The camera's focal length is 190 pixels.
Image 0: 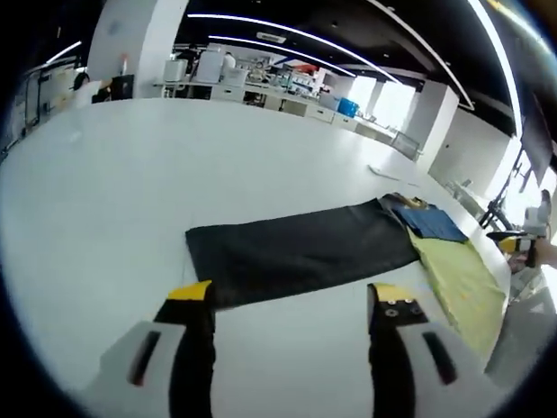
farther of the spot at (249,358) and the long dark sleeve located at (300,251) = long dark sleeve located at (300,251)
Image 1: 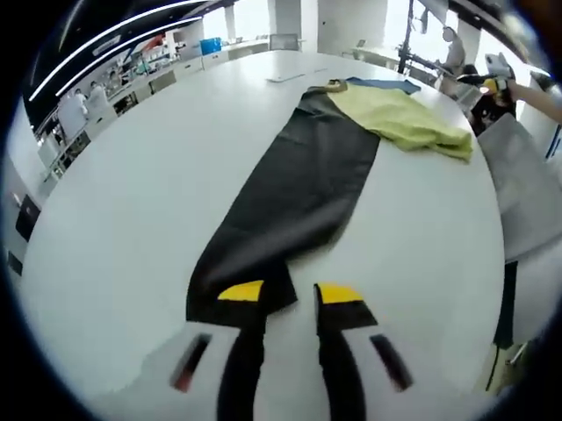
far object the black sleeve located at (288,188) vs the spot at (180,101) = spot at (180,101)
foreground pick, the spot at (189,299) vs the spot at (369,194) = spot at (189,299)
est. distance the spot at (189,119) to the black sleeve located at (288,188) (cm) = 28.4
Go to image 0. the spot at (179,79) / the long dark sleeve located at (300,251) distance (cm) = 243.8
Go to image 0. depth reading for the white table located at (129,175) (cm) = 23.3
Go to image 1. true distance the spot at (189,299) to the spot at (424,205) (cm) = 25.3
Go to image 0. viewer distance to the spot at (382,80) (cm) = 446.8
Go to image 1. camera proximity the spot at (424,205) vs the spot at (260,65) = spot at (424,205)
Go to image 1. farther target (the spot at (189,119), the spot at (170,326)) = spot at (189,119)
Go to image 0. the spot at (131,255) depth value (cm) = 14.3
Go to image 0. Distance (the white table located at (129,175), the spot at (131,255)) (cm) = 16.5
